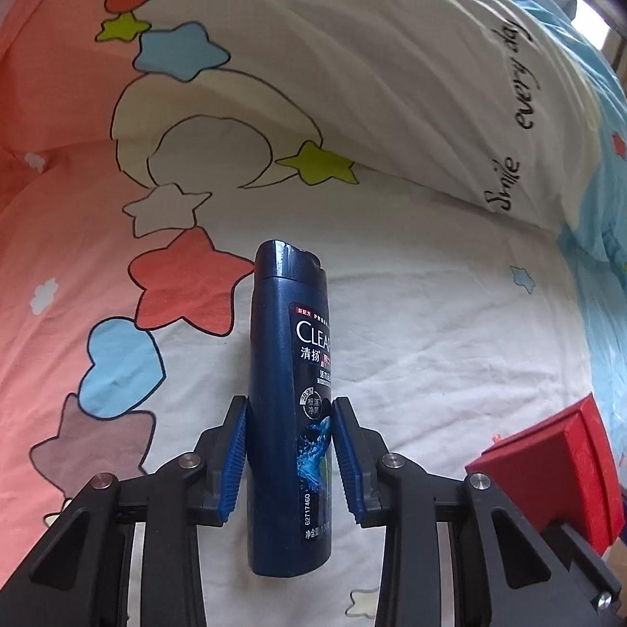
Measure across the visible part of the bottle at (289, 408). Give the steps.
Actual size ≈ 3.1 cm
Endpoints: (247, 408), (330, 408)
Size in the image = 330 - 247 = 83 px
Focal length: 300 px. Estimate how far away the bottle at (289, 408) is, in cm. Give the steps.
Distance = focal length * actual size / size in the image = 300 * 3.1 / 83 = 11.2 cm
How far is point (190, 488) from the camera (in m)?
0.071
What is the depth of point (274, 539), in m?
0.085
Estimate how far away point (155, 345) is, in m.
0.159
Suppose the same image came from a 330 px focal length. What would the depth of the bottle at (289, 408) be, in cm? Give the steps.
Distance = focal length * actual size / size in the image = 330 * 3.1 / 83 = 12.3 cm
